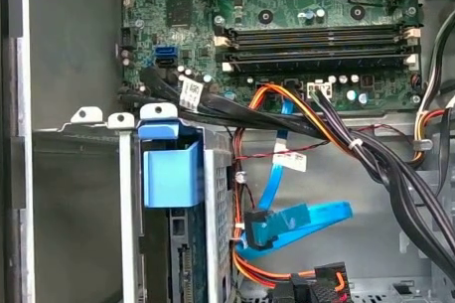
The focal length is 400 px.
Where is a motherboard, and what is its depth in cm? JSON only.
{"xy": [237, 4], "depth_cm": 32.1}
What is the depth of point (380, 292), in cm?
32.1
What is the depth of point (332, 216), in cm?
21.3
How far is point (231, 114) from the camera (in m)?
0.257
